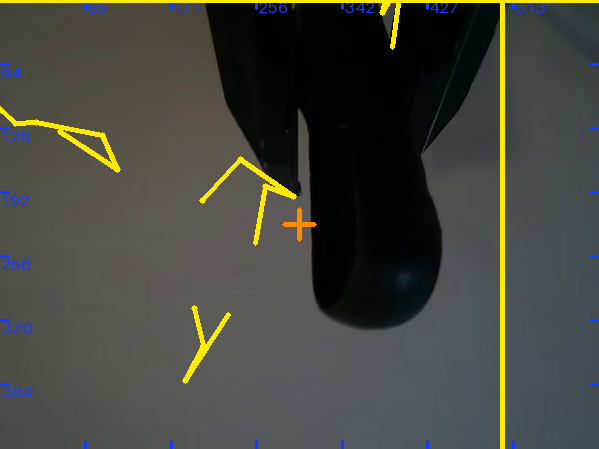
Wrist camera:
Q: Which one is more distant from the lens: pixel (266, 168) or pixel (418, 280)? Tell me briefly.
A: The more distant is pixel (266, 168).
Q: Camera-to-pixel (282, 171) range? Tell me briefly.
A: I'd estimate 85 millimeters.
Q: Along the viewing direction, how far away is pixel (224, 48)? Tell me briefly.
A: Around 64 millimeters.
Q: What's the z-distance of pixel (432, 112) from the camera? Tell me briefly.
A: 72 millimeters from the camera.
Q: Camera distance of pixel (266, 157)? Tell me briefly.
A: Estimated at 80 millimeters.
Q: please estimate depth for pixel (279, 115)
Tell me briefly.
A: Roughly 71 millimeters.
